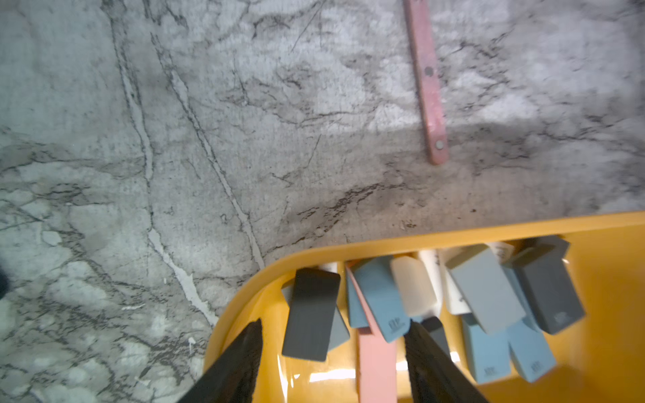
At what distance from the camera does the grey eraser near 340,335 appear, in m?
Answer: 0.125 metres
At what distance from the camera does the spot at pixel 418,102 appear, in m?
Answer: 0.150 metres
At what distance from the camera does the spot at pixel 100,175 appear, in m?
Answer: 0.137 metres
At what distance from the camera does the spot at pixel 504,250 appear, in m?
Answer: 0.130 metres
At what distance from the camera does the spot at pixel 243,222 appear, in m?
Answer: 0.144 metres
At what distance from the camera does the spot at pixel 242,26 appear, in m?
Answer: 0.141 metres
